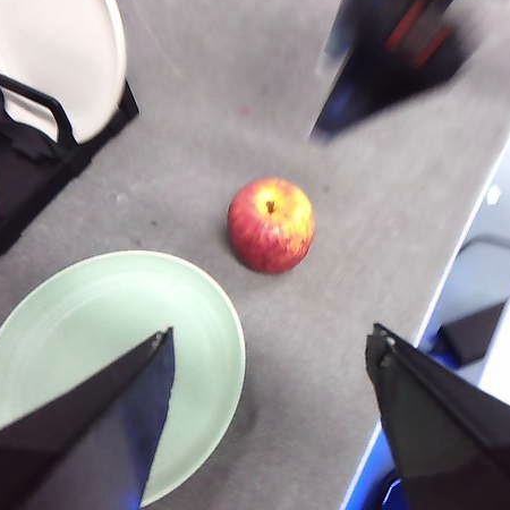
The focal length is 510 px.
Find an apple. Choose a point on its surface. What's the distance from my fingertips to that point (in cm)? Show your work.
Where the fingertips would meet: at (272, 342), depth ≈ 13.3 cm
Apple: at (270, 210), depth ≈ 40.7 cm
Forward = object depth − fingertip depth = 40.7 − 13.3 = 27.4 cm
Right of the fingertips ≈ -0.2 cm
Down from the fingertips ≈ -5.0 cm
Distance = √(forward² + right² + down²) = √(27.4² + (-0.2)² + (-5.0)²) = 27.9 cm
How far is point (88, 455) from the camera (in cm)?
8.3
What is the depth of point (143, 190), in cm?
50.2
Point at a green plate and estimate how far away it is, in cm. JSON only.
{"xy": [103, 305], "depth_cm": 43.7}
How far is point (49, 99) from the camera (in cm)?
46.3
